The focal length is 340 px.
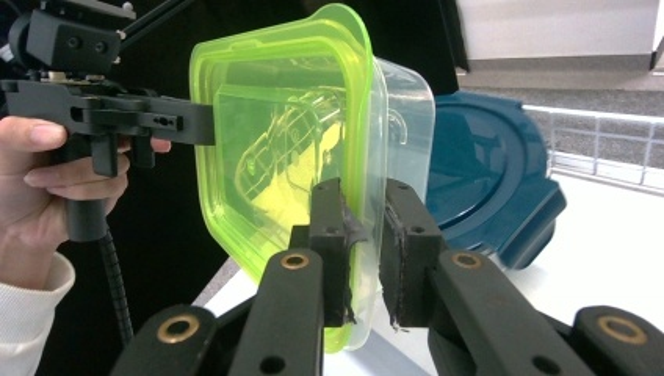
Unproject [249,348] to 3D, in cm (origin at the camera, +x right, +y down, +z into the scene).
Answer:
(-1.2, 2.3, 4.9)

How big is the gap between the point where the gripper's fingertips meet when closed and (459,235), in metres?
0.086

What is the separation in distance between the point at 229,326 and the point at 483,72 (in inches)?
84.73

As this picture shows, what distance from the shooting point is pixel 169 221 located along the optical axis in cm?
125.6

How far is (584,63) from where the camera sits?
1609mm

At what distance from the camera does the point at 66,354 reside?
3.726 feet

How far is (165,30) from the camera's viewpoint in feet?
3.370

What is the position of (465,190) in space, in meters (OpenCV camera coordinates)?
(0.077, 0.002, 0.194)

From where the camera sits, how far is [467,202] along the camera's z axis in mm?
187

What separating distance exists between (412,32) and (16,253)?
4.659 ft

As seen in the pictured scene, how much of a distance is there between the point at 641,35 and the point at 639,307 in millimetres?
1656

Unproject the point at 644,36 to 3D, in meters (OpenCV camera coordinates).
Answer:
(1.301, -0.627, 1.411)

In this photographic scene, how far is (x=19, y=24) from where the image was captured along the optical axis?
0.657 ft

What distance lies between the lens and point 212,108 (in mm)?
211

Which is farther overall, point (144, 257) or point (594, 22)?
point (594, 22)

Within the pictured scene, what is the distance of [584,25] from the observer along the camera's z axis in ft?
4.895

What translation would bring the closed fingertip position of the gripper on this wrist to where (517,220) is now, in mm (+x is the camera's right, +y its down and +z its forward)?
(82, 9, 53)

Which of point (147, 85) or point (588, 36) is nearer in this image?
point (147, 85)

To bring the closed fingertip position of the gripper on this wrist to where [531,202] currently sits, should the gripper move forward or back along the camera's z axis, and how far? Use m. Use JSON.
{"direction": "forward", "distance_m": 0.056}

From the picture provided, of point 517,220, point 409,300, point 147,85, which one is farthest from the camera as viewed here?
point 147,85

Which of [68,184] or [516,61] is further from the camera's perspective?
[516,61]

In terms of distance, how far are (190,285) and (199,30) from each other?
3.172 ft

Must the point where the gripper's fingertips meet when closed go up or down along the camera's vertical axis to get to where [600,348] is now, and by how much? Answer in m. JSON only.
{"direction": "down", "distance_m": 0.018}

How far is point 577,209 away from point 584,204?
0.037ft

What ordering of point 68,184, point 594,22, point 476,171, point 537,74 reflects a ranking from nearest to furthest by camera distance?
point 476,171 < point 68,184 < point 594,22 < point 537,74

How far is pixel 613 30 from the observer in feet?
4.757

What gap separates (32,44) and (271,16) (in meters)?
1.183
